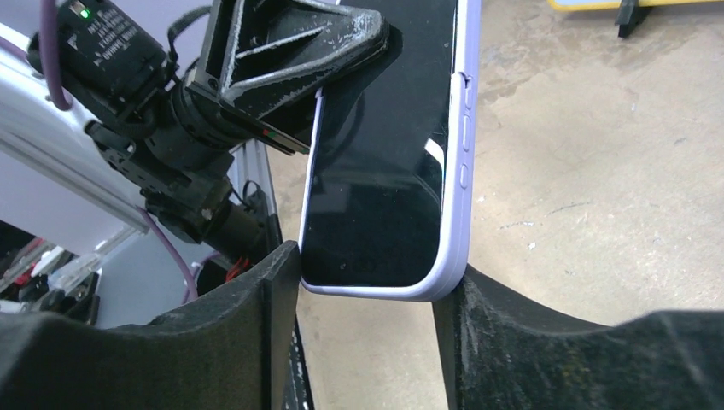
Operator: The spot at (120,116) — depth? (in inches) Answer in a sentence.
Robot: The spot at (120,116) has a depth from the camera of 9.6 inches.
Operator: The spot at (269,266) — depth? (in inches) Answer in a sentence.
Robot: The spot at (269,266) has a depth from the camera of 4.4 inches.
Operator: The spot at (312,102) — depth? (in inches) Answer in a sentence.
Robot: The spot at (312,102) has a depth from the camera of 7.3 inches.
Operator: The spot at (30,101) — depth? (in inches) Answer in a sentence.
Robot: The spot at (30,101) has a depth from the camera of 11.5 inches.
Operator: The spot at (492,213) — depth? (in inches) Answer in a sentence.
Robot: The spot at (492,213) has a depth from the camera of 13.2 inches.
